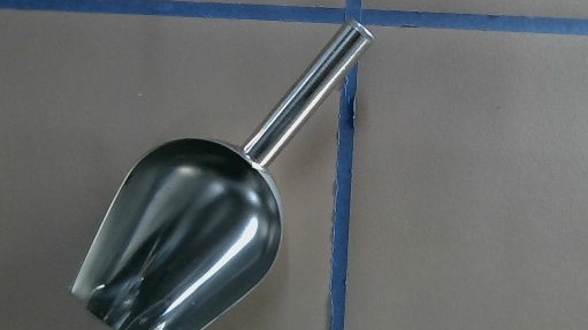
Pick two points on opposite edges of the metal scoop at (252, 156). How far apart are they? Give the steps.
Physical size ≈ 23.0 cm
Opposite edges: (111, 326), (362, 26)
Apparent size = √((362 - 111)² + (326 - 26)²) = 391 px
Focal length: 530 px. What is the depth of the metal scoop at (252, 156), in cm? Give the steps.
Depth = focal length × physical size / apparent size = 530 × 23.0 / 391 = 31.2 cm
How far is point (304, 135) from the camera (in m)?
0.35
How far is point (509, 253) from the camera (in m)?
0.35
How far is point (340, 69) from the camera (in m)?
0.29
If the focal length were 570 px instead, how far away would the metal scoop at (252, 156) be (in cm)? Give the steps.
Depth = focal length × physical size / apparent size = 570 × 23.0 / 391 = 33.5 cm
